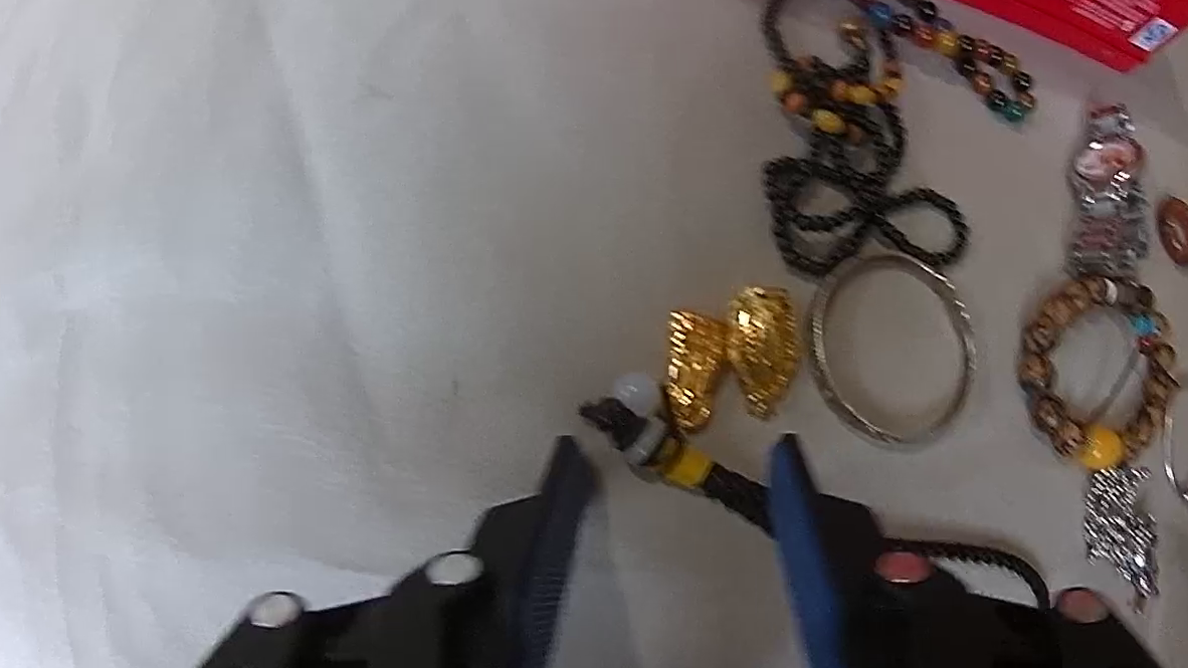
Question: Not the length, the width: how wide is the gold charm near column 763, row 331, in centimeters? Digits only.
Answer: 1.7

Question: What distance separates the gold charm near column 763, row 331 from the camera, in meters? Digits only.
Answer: 0.138

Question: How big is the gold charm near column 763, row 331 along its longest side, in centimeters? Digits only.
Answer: 2.9

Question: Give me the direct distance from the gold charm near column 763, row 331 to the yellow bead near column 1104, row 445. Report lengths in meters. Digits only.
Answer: 0.116

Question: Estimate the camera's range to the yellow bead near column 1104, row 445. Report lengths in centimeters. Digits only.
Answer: 15.0

